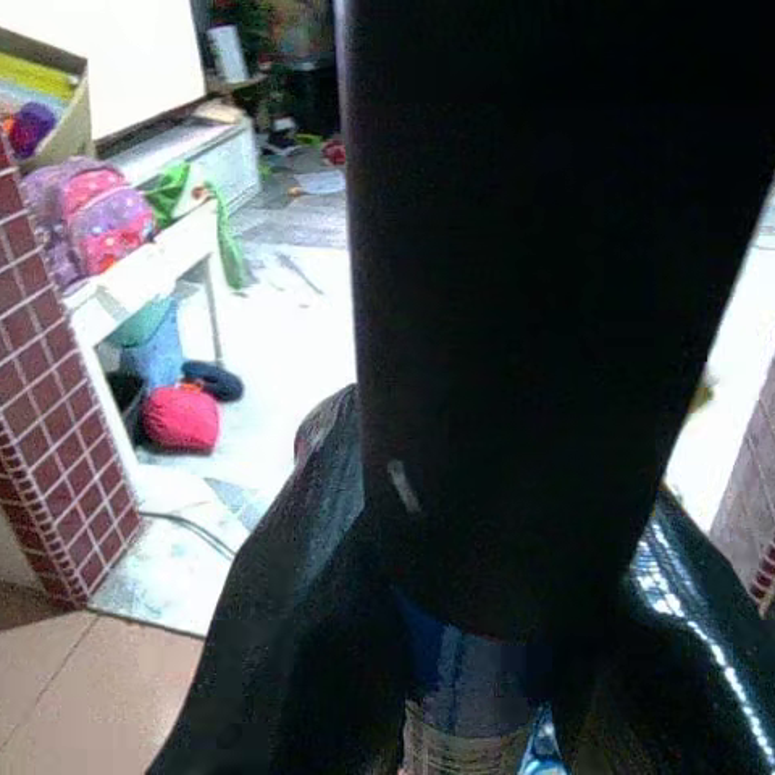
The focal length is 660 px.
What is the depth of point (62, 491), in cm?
91.6
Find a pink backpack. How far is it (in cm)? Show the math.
Pixel: (94, 218)
Opposite edges: (61, 164), (112, 262)
Apparent size = sqrt((112 - 61)^2 + (262 - 164)^2) = 110 px
Real size ≈ 16.2 cm
Depth = focal length * real size / apparent size = 660 * 16.2 / 110 = 97.2 cm
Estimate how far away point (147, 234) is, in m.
1.113
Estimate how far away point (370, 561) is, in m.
0.061
